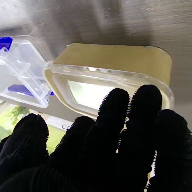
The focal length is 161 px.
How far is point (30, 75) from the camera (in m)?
0.27
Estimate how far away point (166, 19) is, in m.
0.15
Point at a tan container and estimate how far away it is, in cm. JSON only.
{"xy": [116, 59], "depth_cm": 17.6}
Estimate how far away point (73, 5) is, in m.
0.18
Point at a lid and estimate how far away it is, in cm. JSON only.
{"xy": [93, 90], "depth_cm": 20.9}
